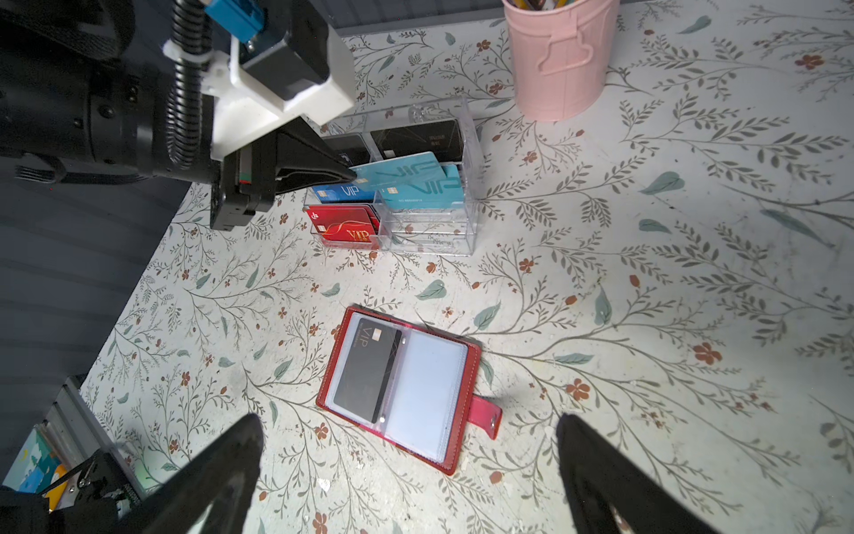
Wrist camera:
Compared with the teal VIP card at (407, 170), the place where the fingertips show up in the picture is lower.
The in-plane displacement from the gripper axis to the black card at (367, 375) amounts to 4.2cm left and 14.8cm down.
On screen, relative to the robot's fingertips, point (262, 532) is lower.
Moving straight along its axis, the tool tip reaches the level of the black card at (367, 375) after 16.3cm.
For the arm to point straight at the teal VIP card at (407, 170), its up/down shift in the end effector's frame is 3.1cm up.
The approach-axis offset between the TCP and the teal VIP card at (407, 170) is 22.8cm.
